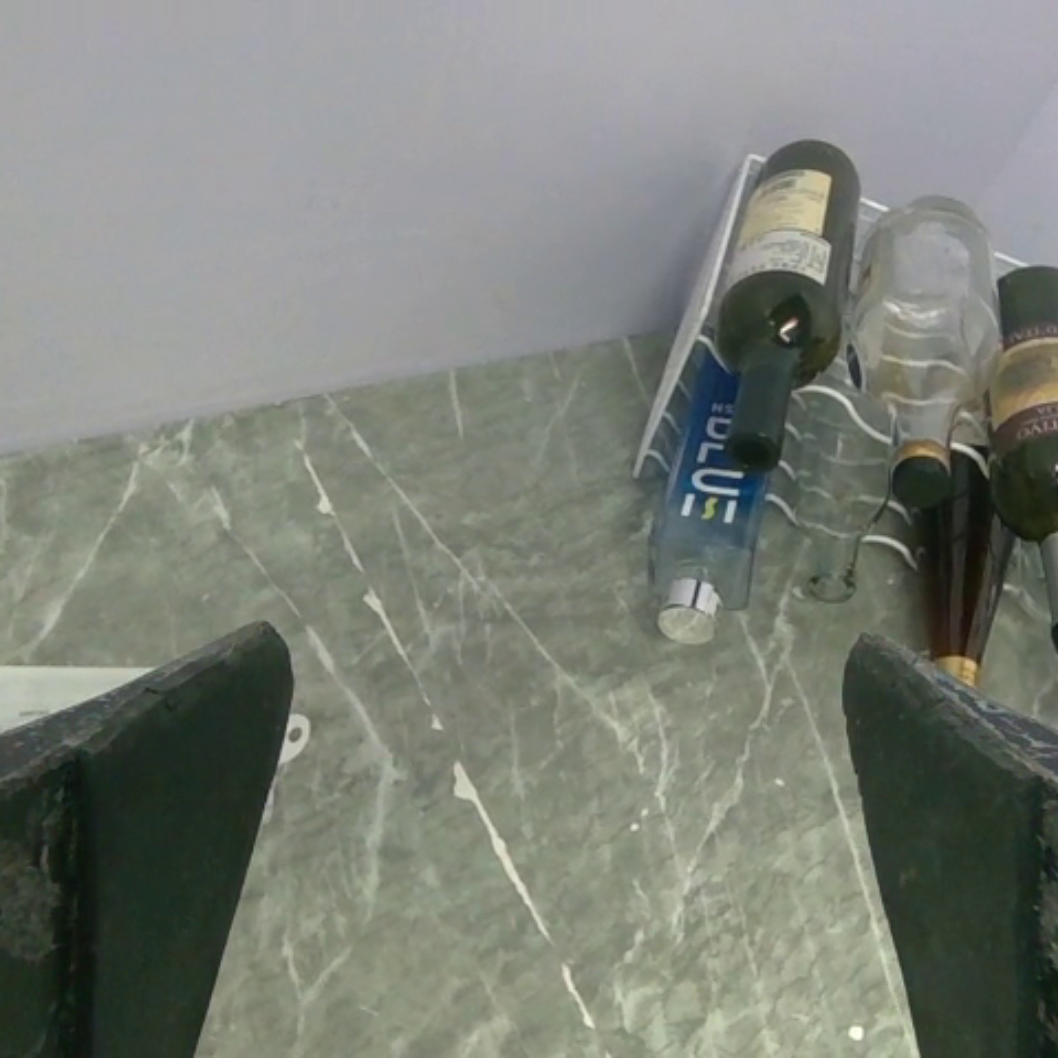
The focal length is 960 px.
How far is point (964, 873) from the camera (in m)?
0.10
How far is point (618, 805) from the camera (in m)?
0.50
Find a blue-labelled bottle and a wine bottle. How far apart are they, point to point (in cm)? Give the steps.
Blue-labelled bottle: at (704, 530), depth ≈ 54.2 cm
Wine bottle: at (787, 265), depth ≈ 53.6 cm
Gap in the image plane ≈ 15.6 cm
Depth gap = 54.2 - 53.6 = 0.6 cm
Distance = sqrt(gap in the image plane^2 + depth gap^2) = sqrt(15.6^2 + 0.6^2) = 15.6 cm
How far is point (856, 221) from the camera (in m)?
0.63
